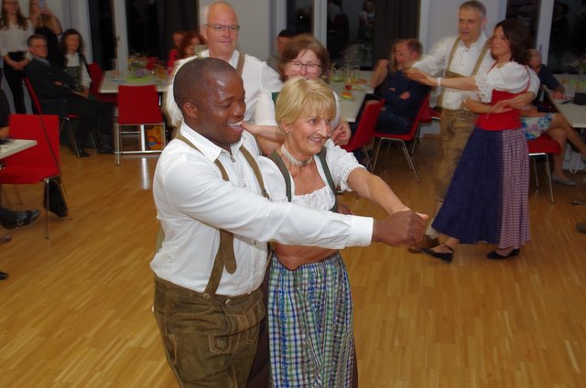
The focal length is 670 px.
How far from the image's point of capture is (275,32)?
10.3m

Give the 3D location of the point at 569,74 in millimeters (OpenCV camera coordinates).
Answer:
(3664, -1581, 8930)

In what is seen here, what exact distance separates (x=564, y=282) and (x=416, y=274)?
1.02m

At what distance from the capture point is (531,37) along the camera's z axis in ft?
14.9

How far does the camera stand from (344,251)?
208 inches

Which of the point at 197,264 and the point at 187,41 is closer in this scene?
the point at 197,264

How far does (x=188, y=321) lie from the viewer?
6.73 ft

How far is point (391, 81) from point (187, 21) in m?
4.24

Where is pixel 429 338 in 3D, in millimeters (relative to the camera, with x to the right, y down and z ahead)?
(793, 835, 3910)

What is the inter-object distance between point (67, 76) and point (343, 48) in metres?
4.23

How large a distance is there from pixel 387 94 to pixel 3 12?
18.0 ft

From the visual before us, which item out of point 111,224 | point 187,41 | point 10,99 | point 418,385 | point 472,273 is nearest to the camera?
point 418,385

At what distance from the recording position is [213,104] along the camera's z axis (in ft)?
6.34

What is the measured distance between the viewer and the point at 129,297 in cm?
438

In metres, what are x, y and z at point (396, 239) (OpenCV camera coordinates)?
(0.29, 0.13, 1.88)

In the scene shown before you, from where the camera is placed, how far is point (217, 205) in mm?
1805

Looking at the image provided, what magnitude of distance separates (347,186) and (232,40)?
168 cm

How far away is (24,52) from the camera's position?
9.34 m

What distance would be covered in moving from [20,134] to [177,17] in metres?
5.42

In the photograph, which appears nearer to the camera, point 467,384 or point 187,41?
point 467,384

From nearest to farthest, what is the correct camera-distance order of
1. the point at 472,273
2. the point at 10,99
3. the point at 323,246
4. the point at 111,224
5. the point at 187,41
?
the point at 323,246 < the point at 472,273 < the point at 111,224 < the point at 187,41 < the point at 10,99

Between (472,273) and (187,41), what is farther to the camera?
(187,41)

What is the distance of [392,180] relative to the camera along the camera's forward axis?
7406 millimetres
